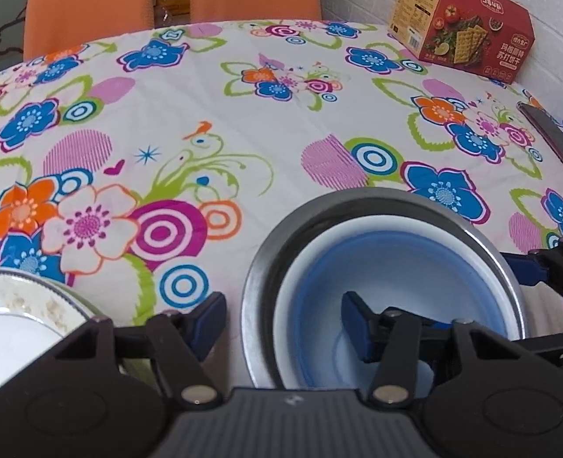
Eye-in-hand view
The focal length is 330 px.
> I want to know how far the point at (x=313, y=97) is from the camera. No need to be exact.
30 cm
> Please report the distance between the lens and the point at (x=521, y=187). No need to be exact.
27 cm
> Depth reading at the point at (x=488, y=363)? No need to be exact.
6 cm
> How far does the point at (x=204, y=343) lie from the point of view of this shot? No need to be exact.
11 cm
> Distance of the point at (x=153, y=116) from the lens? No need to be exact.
26 cm
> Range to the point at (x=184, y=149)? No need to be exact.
24 cm
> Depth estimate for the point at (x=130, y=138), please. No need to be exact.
24 cm
